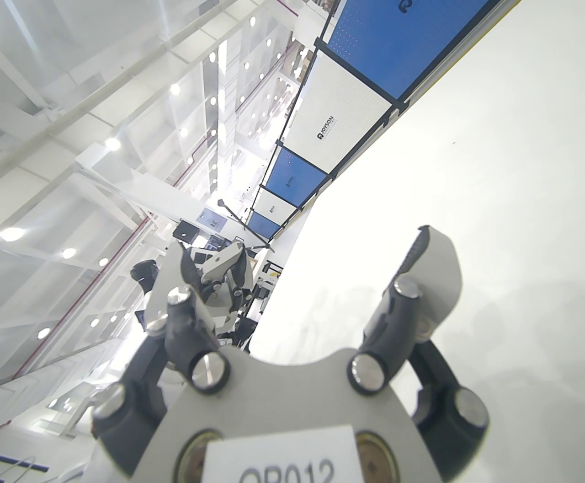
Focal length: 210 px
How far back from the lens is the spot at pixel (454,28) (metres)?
Its depth is about 1.54 m.
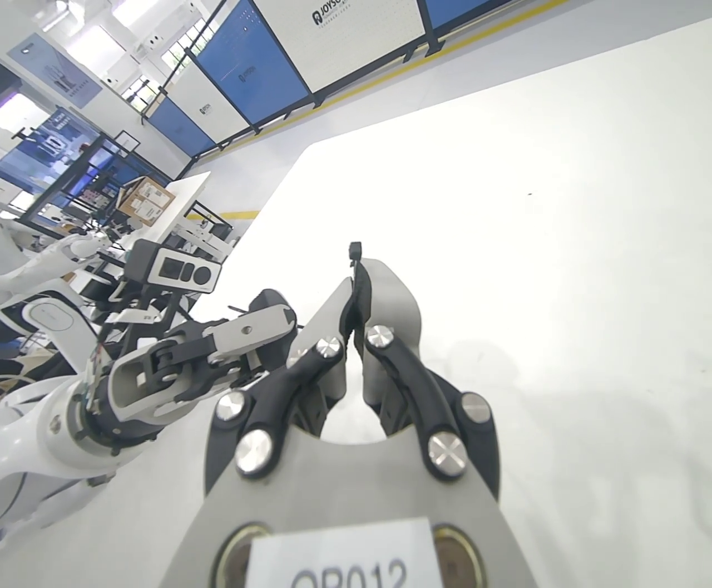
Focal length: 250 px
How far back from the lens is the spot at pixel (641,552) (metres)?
Its depth is about 0.12 m.
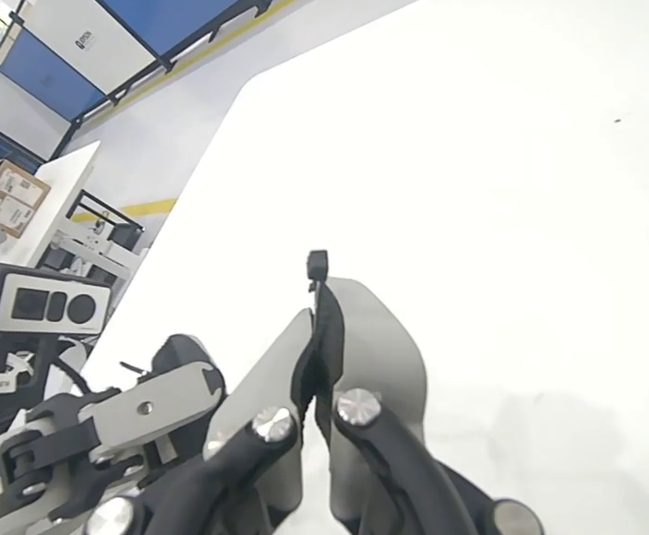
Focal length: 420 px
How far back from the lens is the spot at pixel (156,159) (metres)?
Its depth is about 2.95 m.
